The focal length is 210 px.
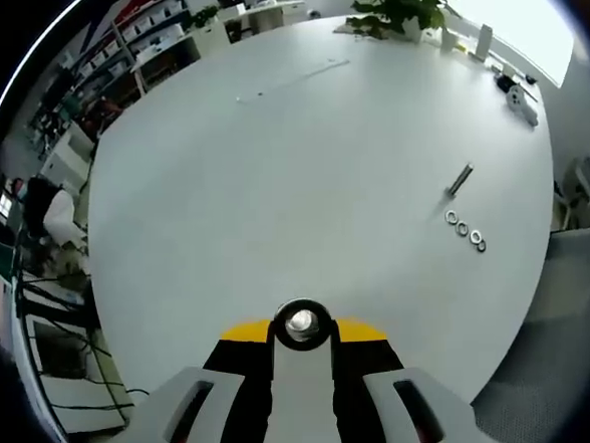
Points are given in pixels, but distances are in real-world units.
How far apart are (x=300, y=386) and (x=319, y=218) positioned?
184 millimetres

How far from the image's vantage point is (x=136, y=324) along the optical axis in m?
0.212

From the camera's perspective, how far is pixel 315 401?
15.5cm

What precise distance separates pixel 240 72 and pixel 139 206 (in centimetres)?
43.3

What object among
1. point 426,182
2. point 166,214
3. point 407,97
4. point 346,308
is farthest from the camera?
point 407,97

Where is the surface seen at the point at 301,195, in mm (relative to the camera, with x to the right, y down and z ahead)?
(8, -32, 257)

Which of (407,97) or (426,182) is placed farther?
(407,97)

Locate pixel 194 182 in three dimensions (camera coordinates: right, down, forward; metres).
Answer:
(-0.156, -0.061, 0.299)

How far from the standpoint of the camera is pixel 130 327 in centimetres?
21.1

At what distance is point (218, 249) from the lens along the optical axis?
24.3 cm

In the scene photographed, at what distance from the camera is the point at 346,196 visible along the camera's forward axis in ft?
0.811

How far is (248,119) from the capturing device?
1.141 ft

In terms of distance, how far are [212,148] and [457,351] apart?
45.0cm

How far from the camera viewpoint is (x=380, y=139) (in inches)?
11.07

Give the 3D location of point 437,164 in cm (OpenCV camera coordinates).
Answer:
(20.6, -8.5, 24.9)

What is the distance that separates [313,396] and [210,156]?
0.359 meters

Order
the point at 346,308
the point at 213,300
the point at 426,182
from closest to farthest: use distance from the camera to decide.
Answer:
the point at 346,308 → the point at 213,300 → the point at 426,182

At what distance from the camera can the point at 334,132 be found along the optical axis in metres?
0.299

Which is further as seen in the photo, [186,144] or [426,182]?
[186,144]

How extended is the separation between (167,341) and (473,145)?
555 mm

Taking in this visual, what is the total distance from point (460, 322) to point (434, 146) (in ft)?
0.831

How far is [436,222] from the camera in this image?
8.44 inches

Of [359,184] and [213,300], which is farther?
[359,184]
